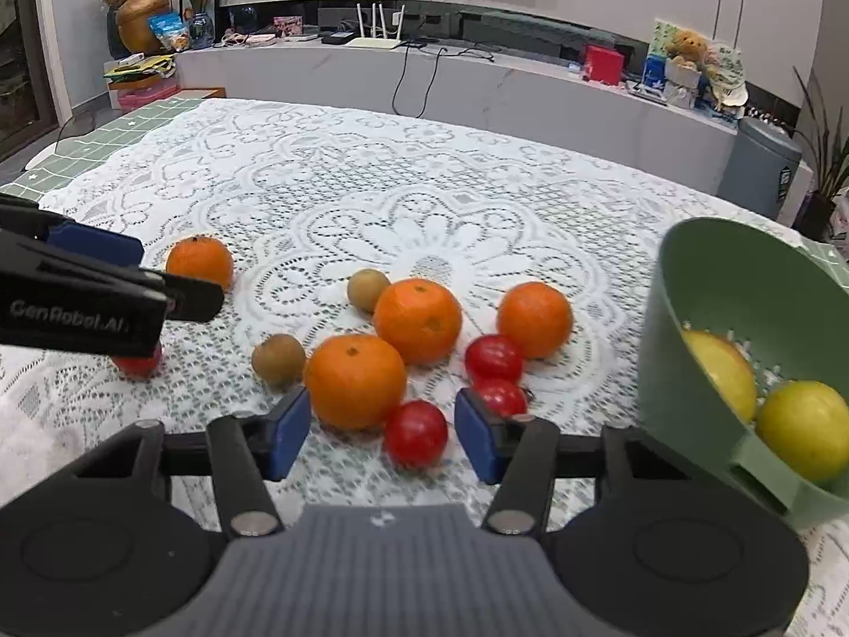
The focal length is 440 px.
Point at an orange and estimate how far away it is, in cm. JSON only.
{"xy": [418, 314], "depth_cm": 21.7}
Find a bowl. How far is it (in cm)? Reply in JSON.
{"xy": [723, 277], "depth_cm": 22.3}
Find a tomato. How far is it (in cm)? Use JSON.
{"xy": [414, 431], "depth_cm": 18.0}
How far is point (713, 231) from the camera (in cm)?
21.2
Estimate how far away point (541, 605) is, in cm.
3.7
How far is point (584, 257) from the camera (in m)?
0.315
